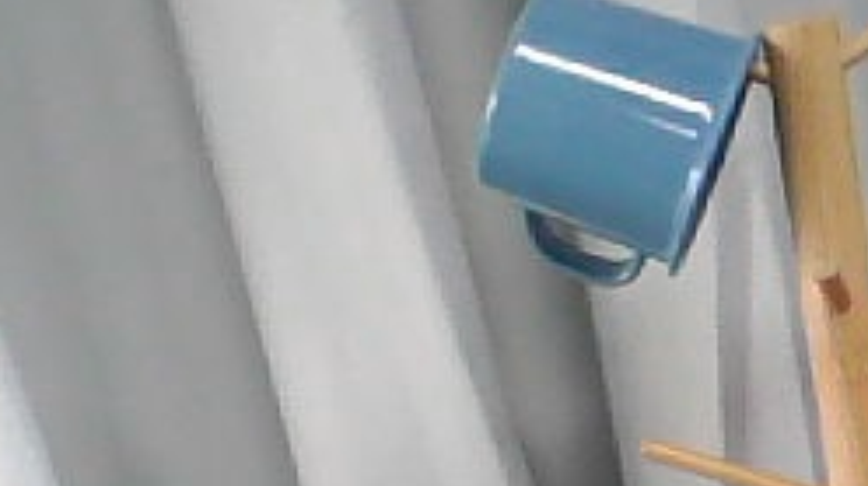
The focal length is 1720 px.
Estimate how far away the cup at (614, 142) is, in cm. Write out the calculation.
True span ≈ 6.8 cm
Endpoints: (487, 105), (715, 173)
Apparent span = √((715 - 487)² + (173 - 105)²) = 238 px
Distance from the camera = focal length · true span / apparent span = 1720 · 6.8 / 238 = 49.1 cm
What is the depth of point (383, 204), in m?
0.642
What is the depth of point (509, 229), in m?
0.689
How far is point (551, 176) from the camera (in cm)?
49.2
